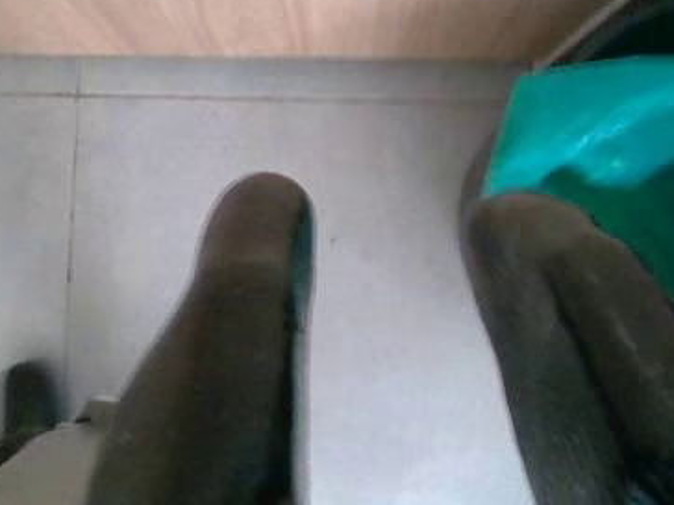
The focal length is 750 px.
camera depth of the point at x=313, y=134:
26.3in
camera-to-point at x=34, y=446 distance:
12.8in
range to the point at x=143, y=269:
26.1in
depth diff the point at x=276, y=117 - the point at x=519, y=198:
22.6in
the point at x=556, y=30 distance from viewpoint:
22.5in
distance camera to the point at x=536, y=49:
24.7in
